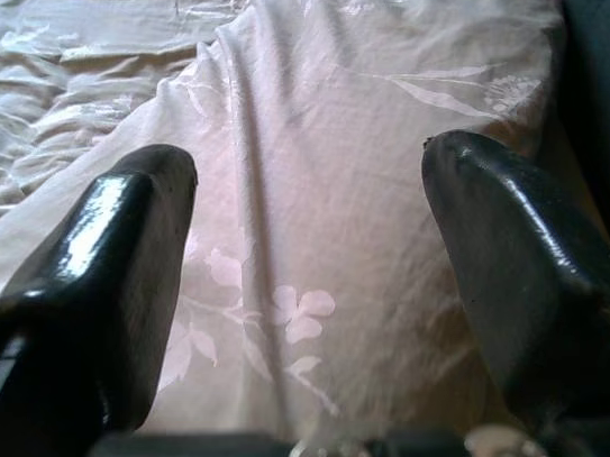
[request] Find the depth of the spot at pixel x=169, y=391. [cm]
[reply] 23.4 centimetres
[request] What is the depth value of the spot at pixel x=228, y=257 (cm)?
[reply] 28.4 centimetres
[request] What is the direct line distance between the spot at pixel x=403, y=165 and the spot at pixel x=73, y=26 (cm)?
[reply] 66.5 centimetres
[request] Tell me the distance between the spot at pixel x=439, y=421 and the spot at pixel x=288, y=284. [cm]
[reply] 11.0 centimetres
